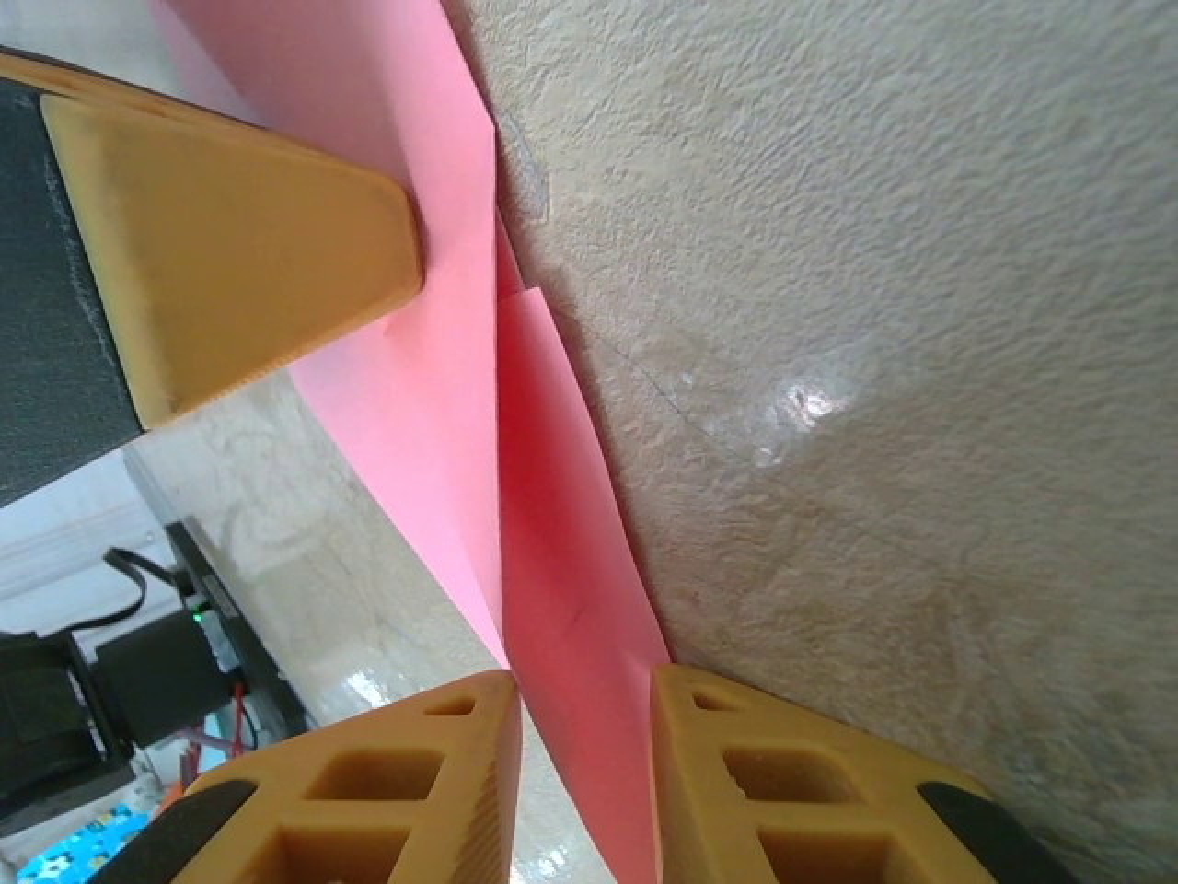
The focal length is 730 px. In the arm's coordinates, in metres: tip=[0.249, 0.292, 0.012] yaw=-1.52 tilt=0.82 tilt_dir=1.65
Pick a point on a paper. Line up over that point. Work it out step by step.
Paper: at (554, 498)
Going straight down, the gripper lands at: (622, 676)
Error right in the picture ≈ -0.013 m
Error up in the picture ≈ 0.023 m
Picture right, in the arm's axes = (cos(yaw), sin(yaw)) = (cos(-1.52), sin(-1.52)) = (0.051, -0.999)
Picture up, in the arm's axes = (-sin(yaw), cos(yaw)) = (0.999, 0.051)
Move = error right * picture right + error up * picture up = -0.013 * (0.051, -0.999) + 0.023 * (0.999, 0.051) = (0.022, 0.014) m
Target = tip + move = (0.249, 0.292) + (0.022, 0.014) = (0.271, 0.306) m
Distance to move = sqrt(0.022^2 + 0.014^2) = 0.026 m
Lined up to begin with (within 0.02 m)? 0.026 >= 0.02, so no
